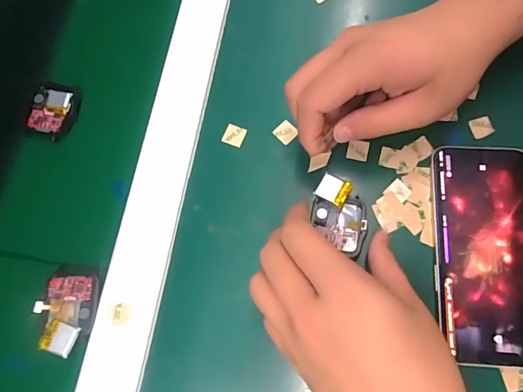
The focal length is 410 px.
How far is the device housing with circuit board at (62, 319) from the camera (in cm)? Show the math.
Edge pixels: (77, 271), (49, 354)
True size ≈ 5.9 cm
Apparent size = √((77 - 49)² + (354 - 271)²) = 88 px
Depth = focal length · true size / apparent size = 410 · 5.9 / 88 = 27.5 cm
